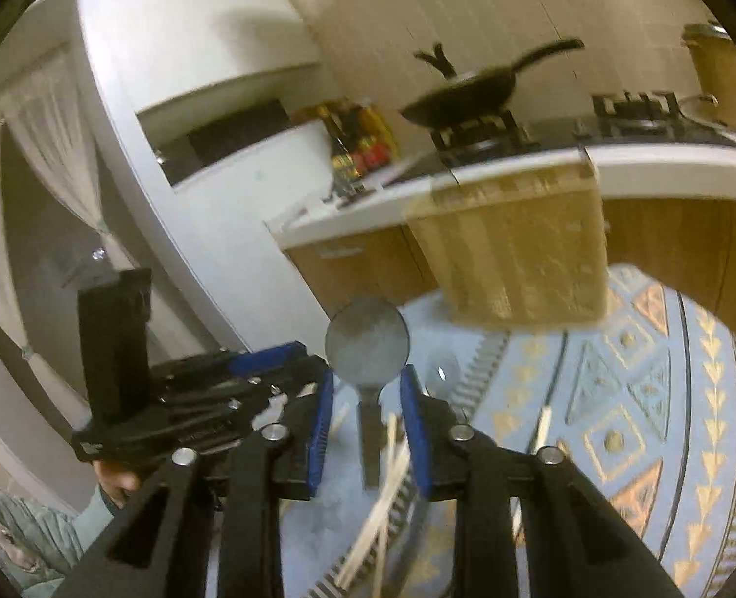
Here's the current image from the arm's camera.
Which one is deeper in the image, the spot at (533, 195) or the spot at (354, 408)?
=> The spot at (354, 408).
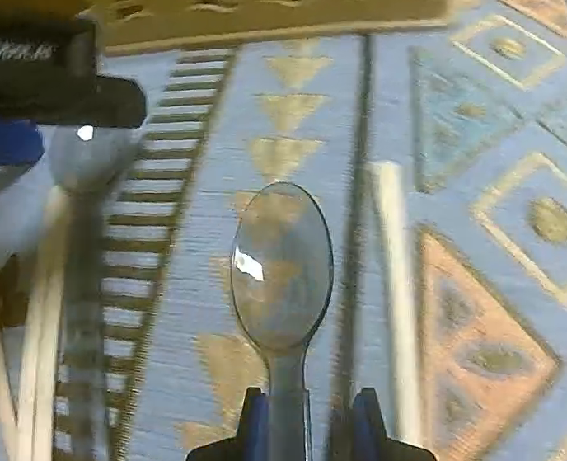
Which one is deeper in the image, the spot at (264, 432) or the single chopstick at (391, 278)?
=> The single chopstick at (391, 278).
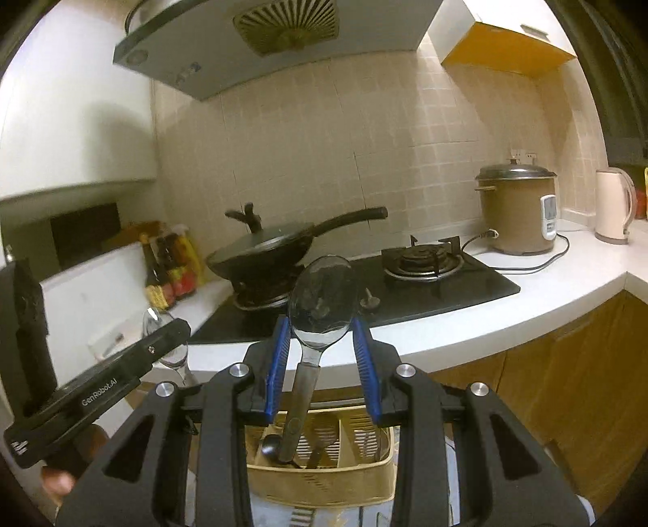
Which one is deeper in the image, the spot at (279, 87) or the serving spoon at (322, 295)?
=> The spot at (279, 87).
